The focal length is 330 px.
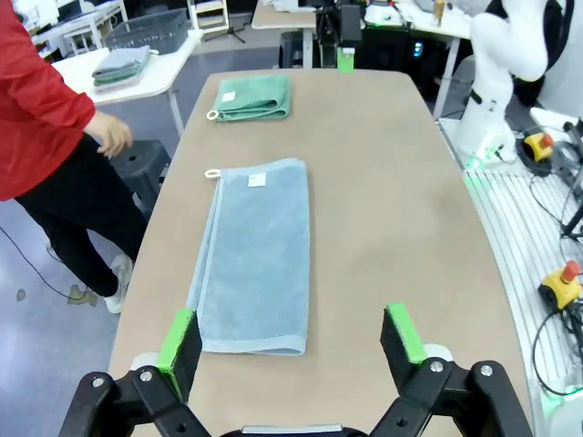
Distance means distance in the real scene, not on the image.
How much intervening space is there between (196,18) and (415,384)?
184.72 inches

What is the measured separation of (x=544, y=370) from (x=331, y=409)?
47.4cm

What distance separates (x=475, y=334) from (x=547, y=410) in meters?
0.300

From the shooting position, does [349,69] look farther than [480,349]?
Yes

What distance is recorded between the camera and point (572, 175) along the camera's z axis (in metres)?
0.772

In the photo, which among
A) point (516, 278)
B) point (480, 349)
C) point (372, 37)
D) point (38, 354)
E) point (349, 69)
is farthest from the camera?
point (372, 37)

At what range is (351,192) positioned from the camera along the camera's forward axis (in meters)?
0.586

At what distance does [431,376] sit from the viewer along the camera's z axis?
8.9cm

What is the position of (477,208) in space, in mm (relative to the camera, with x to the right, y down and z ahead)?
(470, -42, 738)

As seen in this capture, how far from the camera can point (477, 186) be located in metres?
0.783

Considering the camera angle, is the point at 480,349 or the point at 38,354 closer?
the point at 480,349

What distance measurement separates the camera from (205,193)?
1.946ft

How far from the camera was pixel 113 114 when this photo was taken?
8.132 ft

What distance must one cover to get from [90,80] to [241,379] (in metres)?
1.203

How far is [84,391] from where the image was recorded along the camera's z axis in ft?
0.258

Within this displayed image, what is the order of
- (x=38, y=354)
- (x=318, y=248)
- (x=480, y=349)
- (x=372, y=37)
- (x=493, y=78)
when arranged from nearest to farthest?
(x=480, y=349) → (x=318, y=248) → (x=493, y=78) → (x=38, y=354) → (x=372, y=37)

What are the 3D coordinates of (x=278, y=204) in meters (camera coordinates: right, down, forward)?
(-0.021, -0.035, 0.568)

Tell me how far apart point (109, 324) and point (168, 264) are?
1.138 metres

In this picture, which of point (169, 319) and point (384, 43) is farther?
point (384, 43)

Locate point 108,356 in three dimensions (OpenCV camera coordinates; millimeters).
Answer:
(-811, 590, 1243)

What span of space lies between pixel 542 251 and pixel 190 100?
8.731ft

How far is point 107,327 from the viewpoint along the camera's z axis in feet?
4.361

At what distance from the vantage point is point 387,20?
1.592m
